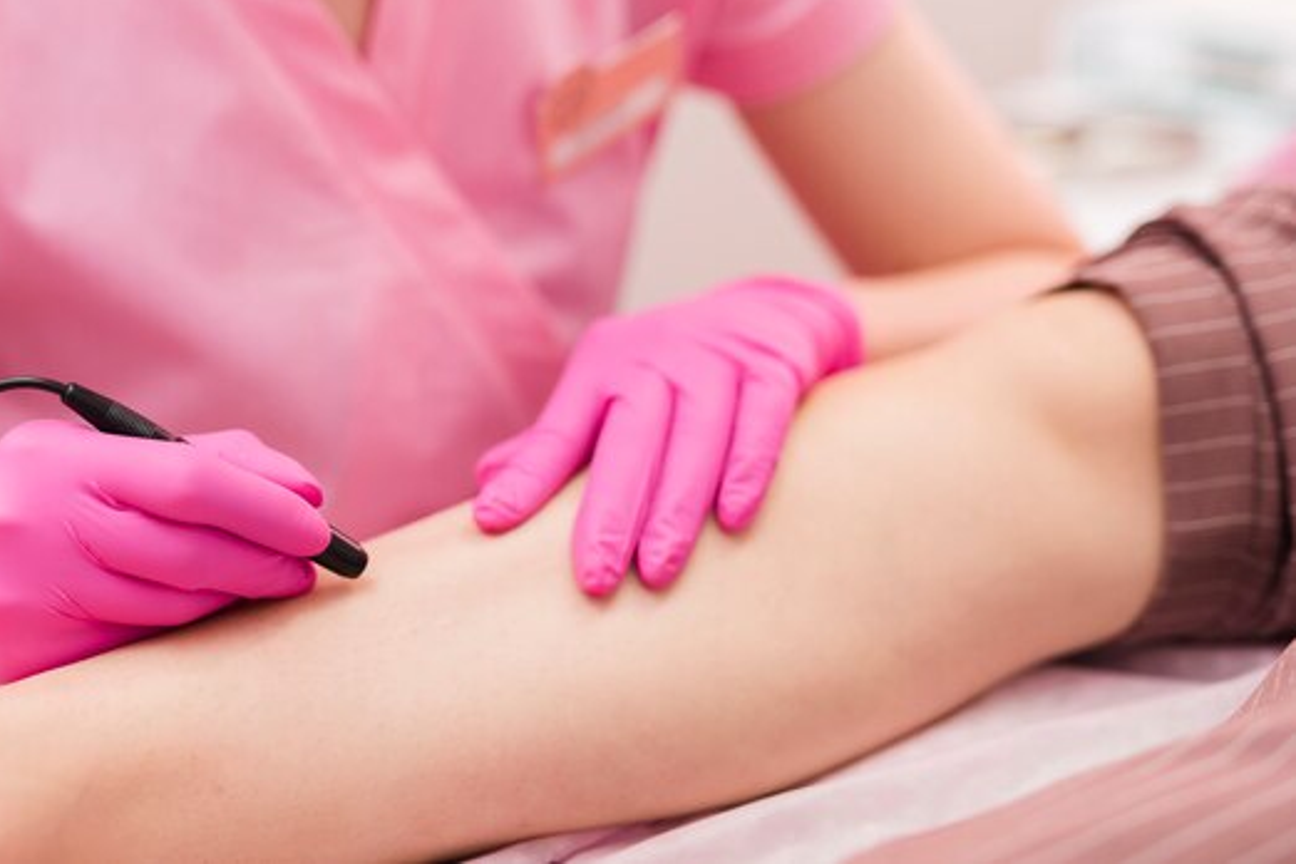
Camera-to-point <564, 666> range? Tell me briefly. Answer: Maybe 33.8 in.
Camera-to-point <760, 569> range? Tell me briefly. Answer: Maybe 35.0 in.
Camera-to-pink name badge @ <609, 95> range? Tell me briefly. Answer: Maybe 43.1 in.
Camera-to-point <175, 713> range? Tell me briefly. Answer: Maybe 32.4 in.
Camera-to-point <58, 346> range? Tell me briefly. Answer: Maybe 38.8 in.
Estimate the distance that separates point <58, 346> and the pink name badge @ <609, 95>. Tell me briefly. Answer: Best guess: 9.4 in.
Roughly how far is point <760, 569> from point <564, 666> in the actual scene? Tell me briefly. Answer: 2.8 in
